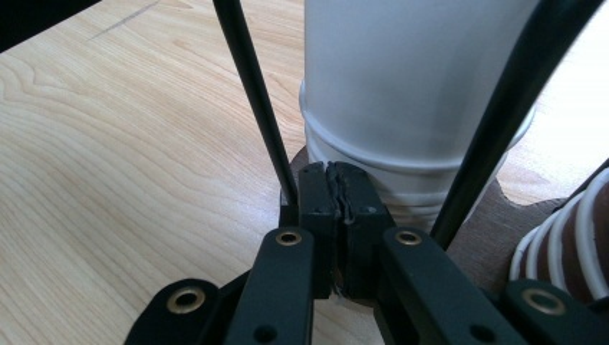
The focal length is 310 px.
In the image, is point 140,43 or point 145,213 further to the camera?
point 140,43

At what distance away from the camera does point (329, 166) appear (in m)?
0.10

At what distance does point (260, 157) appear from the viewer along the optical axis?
0.19 meters

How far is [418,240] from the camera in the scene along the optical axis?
7.1cm

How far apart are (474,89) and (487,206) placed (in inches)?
3.95

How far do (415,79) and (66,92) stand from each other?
0.30 meters

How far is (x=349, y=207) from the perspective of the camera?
0.08 metres

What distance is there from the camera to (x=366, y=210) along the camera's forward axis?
0.255ft

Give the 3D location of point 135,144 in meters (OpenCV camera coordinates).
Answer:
(-0.114, -0.020, 0.212)

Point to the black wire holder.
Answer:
(252,92)

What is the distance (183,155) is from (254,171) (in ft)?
0.17

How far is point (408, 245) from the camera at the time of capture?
0.07 meters

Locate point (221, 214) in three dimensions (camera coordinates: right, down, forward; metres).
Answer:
(-0.044, 0.023, 0.170)

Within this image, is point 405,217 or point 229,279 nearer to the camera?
point 405,217

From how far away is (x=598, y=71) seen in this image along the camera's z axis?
204 millimetres

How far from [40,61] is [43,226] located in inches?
8.10

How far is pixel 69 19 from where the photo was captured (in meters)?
0.34

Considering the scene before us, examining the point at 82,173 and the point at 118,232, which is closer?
the point at 118,232
